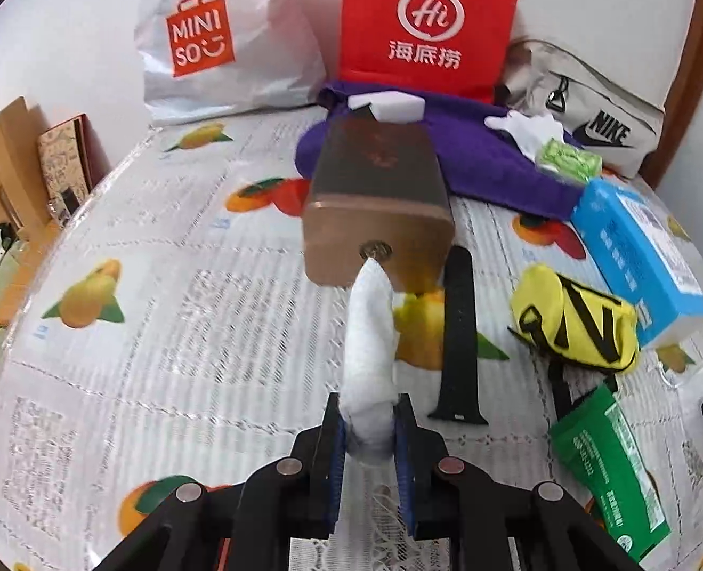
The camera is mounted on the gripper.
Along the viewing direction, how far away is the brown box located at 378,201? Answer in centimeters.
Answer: 16.4 centimeters
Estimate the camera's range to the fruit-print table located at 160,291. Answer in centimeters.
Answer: 19.4 centimeters
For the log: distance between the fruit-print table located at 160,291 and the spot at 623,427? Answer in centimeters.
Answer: 30.8 centimeters
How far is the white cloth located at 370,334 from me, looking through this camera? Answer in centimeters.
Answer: 12.2 centimeters
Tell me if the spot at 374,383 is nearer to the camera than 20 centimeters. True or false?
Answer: true
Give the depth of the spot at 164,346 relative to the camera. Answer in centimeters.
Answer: 16.9 centimeters
